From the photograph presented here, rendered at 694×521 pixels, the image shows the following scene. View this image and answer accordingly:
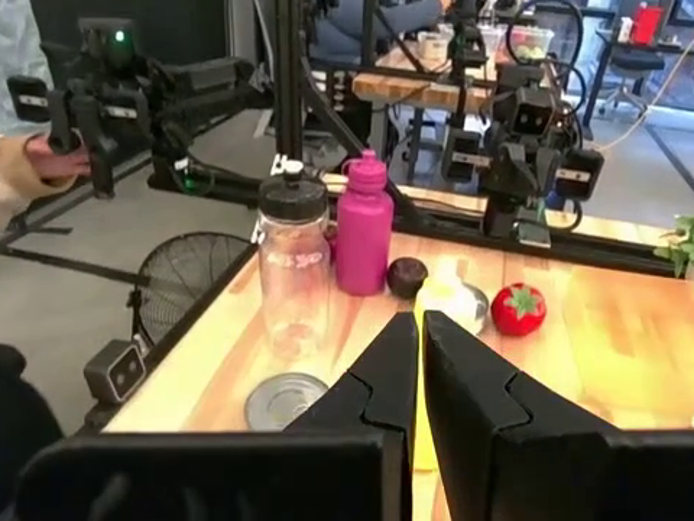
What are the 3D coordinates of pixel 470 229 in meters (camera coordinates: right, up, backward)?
(0.211, 0.053, -0.789)

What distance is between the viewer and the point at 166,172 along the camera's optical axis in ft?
2.910

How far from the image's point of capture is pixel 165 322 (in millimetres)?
1432

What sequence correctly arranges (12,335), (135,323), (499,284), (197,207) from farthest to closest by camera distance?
(197,207), (12,335), (135,323), (499,284)

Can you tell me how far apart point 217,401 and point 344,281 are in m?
0.233

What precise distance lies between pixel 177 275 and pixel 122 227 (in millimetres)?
1354

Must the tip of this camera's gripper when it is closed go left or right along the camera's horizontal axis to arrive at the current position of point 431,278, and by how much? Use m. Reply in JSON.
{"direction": "right", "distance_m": 0.106}

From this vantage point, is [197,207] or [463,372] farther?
[197,207]

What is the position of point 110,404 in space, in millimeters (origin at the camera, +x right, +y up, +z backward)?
(-232, -142, -482)

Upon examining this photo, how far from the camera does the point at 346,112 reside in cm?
186.7

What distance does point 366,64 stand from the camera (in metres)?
1.892

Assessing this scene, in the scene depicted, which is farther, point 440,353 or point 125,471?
point 440,353

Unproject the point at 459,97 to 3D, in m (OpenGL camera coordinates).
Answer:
(0.397, 0.575, -1.629)

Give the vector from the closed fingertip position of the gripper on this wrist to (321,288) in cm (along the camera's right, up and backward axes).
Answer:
(-4.5, -1.3, -40.5)

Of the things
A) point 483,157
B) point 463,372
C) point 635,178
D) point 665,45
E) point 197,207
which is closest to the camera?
point 463,372

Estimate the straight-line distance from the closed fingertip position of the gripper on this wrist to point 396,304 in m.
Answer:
0.534

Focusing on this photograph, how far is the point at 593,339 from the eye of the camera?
58.6 cm

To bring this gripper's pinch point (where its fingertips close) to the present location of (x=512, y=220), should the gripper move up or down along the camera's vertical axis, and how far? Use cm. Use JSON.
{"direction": "up", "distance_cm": 8.2}

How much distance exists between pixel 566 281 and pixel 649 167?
3.501m

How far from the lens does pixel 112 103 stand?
2.292 ft

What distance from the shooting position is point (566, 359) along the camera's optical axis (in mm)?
556

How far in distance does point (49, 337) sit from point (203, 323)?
1.544m

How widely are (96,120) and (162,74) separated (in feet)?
0.548

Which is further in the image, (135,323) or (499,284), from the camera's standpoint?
(135,323)

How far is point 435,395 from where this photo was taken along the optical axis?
0.090 meters

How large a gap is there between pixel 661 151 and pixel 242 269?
14.081ft

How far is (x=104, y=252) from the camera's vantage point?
7.588 feet
